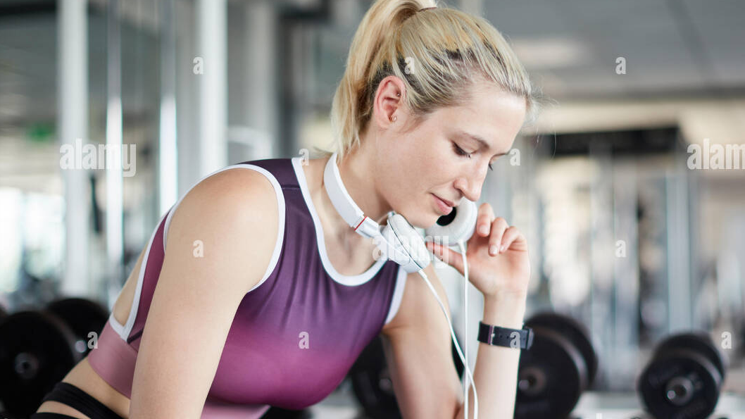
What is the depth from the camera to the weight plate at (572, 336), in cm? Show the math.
Edge pixels: (534, 313), (596, 377)
Physical span across the line of sight ≈ 23.4 cm
Span in pixels = √((596 − 534)² + (377 − 313)²) = 89 px
Focal length ≈ 810 px
Depth = focal length × physical span / span in pixels = 810 × 23.4 / 89 = 213.0 cm
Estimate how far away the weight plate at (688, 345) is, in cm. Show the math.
Edge pixels: (655, 347), (726, 369)
Physical span across the line of sight ≈ 18.0 cm
Span in pixels = √((726 − 655)² + (369 − 347)²) = 74 px
Depth = focal length × physical span / span in pixels = 810 × 18.0 / 74 = 197.0 cm
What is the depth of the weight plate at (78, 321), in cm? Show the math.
Edge pixels: (53, 300), (92, 349)
Physical span across the line of sight ≈ 17.4 cm
Span in pixels = √((92 − 53)² + (349 − 300)²) = 63 px
Depth = focal length × physical span / span in pixels = 810 × 17.4 / 63 = 223.7 cm
